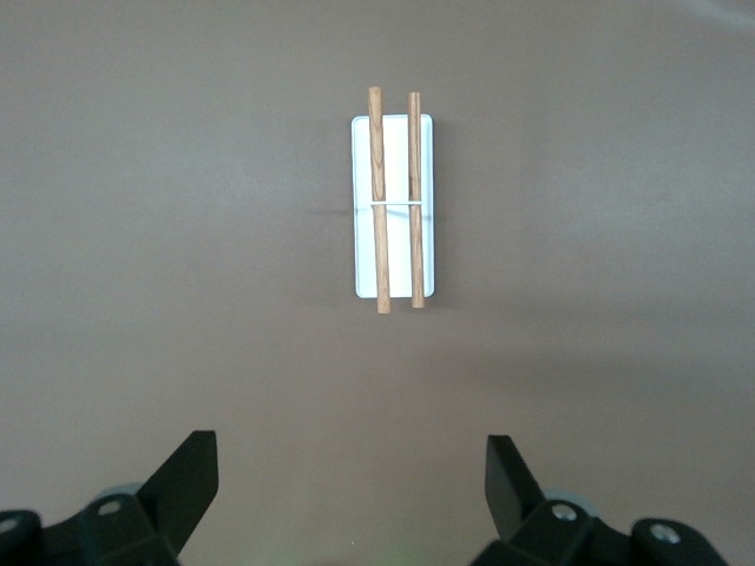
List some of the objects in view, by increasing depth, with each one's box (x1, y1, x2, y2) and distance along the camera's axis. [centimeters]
1. wooden stick: [369, 87, 390, 314]; 48.0 cm
2. wooden stick: [408, 92, 425, 308]; 50.4 cm
3. white plastic tray: [352, 114, 434, 298]; 60.0 cm

